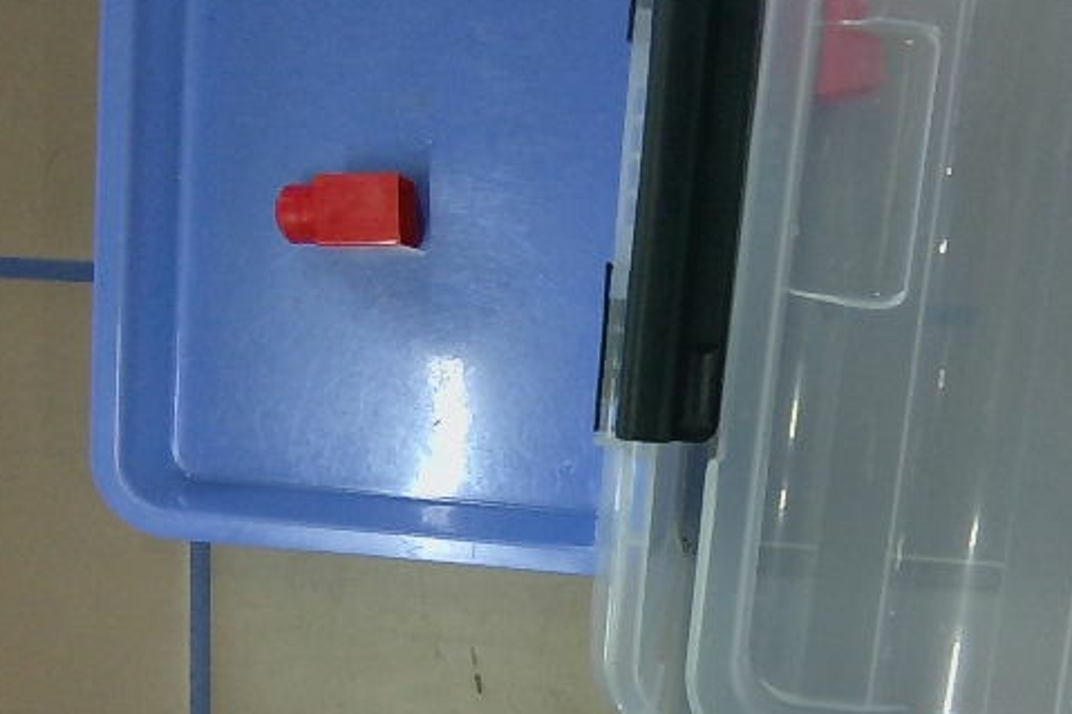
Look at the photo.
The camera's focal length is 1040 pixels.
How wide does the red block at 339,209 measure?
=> 30 mm.
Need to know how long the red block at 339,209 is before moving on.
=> 63 mm.
